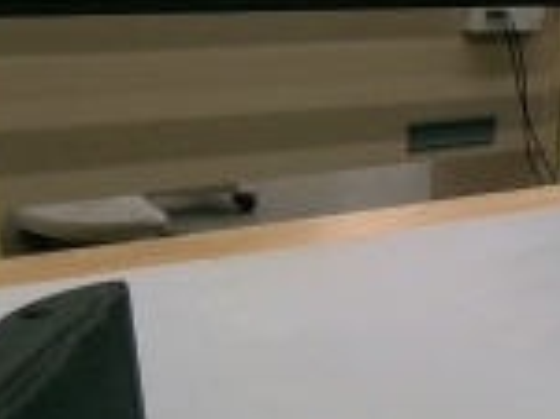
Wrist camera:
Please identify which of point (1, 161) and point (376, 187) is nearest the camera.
point (1, 161)
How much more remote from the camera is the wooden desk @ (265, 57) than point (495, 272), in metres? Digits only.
1.08
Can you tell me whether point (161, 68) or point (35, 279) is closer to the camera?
point (35, 279)
